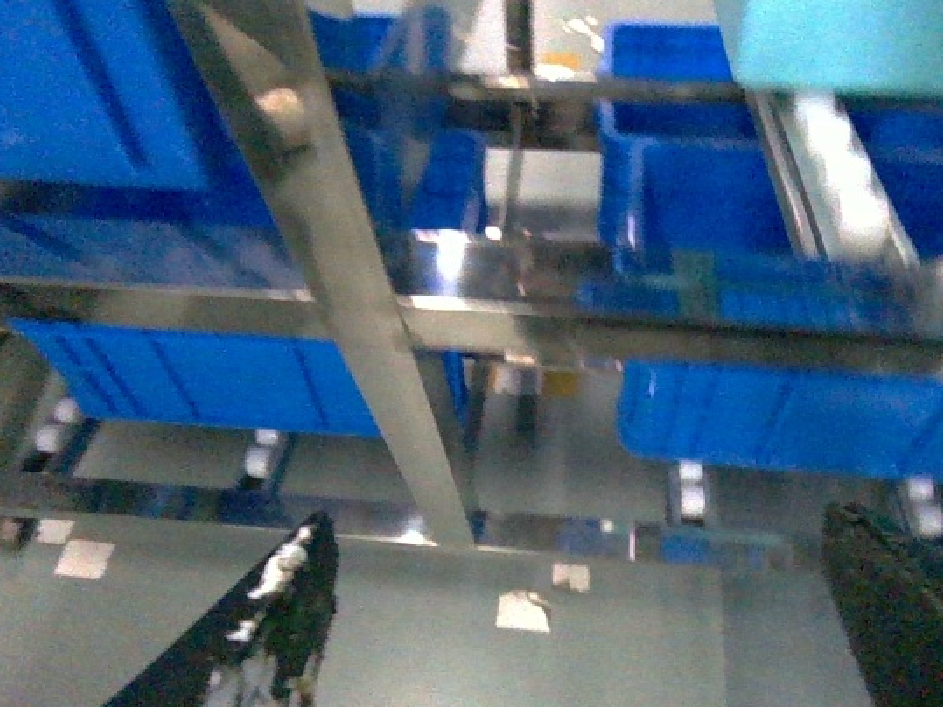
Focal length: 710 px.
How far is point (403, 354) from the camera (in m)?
0.341
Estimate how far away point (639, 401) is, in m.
0.665
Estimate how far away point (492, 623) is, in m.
0.870
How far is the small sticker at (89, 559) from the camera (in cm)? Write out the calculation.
Physical span ≈ 6.6 cm
Edges: (60, 556), (107, 562)
Span in pixels = √((107 − 60)² + (562 − 556)²) = 47 px
Distance = focal length × physical span / span in pixels = 710 × 6.6 / 47 = 99.7 cm
